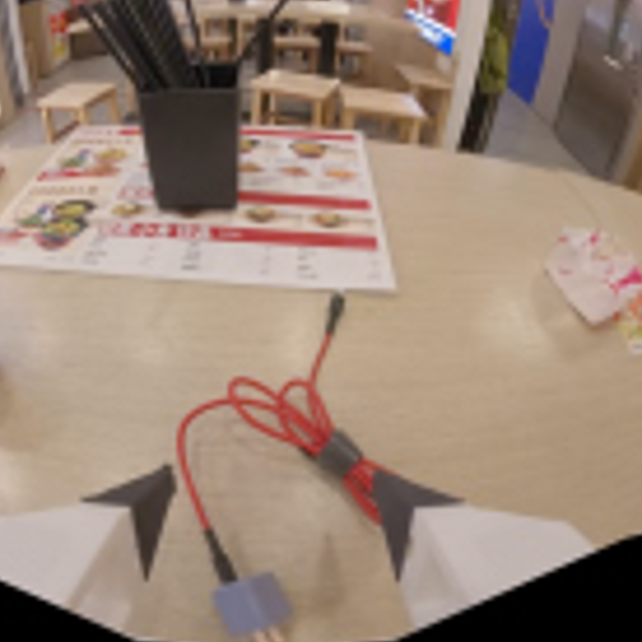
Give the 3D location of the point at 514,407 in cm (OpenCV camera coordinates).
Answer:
(14.6, 6.6, 27.6)

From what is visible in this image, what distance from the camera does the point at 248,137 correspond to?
47.2cm

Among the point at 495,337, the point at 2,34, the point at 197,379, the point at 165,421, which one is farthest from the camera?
the point at 2,34

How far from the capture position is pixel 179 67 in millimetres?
301

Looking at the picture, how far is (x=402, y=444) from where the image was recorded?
0.25m

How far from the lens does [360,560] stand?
0.20m

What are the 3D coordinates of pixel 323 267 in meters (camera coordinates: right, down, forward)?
(0.003, -0.044, 0.338)

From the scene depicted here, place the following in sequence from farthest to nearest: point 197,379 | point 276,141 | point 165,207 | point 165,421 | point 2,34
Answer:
point 2,34, point 276,141, point 165,207, point 197,379, point 165,421

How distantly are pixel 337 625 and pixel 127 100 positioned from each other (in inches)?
117.51

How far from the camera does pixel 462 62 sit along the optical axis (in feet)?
5.29

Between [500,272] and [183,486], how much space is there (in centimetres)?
32.9

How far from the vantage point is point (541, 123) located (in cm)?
315.8

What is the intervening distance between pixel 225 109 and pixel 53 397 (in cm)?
25.8

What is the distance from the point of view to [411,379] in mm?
282

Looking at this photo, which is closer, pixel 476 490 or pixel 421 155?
pixel 476 490

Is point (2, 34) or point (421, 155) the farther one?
point (2, 34)

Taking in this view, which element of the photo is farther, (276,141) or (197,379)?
(276,141)

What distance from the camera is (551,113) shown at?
9.840 ft

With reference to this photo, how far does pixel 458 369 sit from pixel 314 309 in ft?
0.39

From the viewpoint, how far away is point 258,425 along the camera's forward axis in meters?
0.22

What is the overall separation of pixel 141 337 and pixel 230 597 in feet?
0.62

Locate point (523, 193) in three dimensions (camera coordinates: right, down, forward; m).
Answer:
(0.279, -0.164, 0.481)

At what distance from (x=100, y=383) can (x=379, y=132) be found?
2416mm
